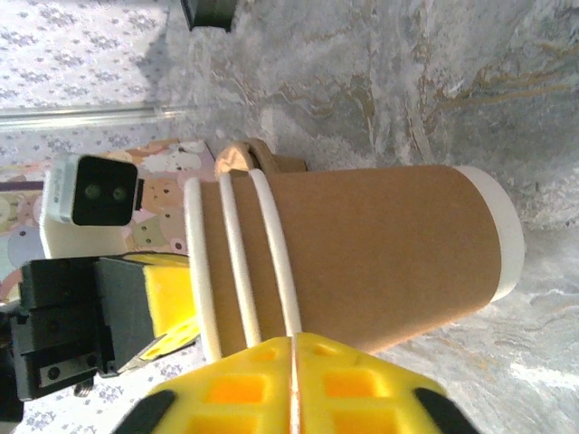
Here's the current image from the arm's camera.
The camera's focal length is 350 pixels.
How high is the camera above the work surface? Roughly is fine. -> about 155 mm
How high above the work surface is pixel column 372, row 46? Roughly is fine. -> about 0 mm
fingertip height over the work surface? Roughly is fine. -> about 119 mm
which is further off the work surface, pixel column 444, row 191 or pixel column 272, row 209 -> pixel column 272, row 209
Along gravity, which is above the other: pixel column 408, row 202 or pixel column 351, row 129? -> pixel column 408, row 202
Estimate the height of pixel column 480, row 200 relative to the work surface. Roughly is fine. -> about 29 mm
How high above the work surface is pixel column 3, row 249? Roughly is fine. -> about 250 mm
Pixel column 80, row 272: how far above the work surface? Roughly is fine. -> about 174 mm
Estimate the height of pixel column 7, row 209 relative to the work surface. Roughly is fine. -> about 246 mm
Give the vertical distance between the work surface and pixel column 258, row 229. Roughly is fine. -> about 116 mm
